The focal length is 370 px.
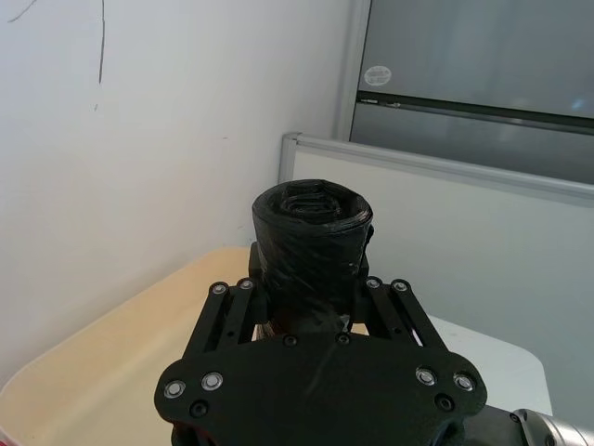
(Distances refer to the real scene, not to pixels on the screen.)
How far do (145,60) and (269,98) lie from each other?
0.29m

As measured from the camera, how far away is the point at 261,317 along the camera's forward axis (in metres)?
0.16

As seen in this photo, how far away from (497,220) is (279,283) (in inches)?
24.85

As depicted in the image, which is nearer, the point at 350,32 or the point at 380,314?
the point at 380,314

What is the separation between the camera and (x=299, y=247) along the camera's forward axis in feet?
0.49

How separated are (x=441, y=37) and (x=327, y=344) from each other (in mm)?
1010

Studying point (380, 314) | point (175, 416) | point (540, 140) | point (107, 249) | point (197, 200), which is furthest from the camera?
point (540, 140)

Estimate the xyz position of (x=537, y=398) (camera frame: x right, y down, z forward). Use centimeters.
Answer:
(36.0, 25.9, 53.9)

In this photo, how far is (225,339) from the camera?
0.14 meters

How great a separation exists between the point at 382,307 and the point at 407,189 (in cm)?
58.9

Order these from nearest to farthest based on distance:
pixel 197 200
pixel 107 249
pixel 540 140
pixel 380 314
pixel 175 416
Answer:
pixel 175 416 < pixel 380 314 < pixel 107 249 < pixel 197 200 < pixel 540 140

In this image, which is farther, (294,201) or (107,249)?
(107,249)

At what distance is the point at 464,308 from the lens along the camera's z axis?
729 millimetres

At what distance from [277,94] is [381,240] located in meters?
0.35

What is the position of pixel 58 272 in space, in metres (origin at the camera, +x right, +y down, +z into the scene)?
(-0.263, 0.054, 0.401)

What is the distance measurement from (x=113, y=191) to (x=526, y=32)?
96.5 centimetres

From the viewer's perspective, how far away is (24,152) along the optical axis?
336 mm

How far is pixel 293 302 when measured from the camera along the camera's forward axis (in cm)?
16.1

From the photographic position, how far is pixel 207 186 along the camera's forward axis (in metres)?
0.60

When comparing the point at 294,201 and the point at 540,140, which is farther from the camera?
the point at 540,140

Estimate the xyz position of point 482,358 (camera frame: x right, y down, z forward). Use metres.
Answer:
(0.311, 0.225, 0.607)

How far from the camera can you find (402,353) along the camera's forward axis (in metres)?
0.12

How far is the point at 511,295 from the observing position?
0.69m
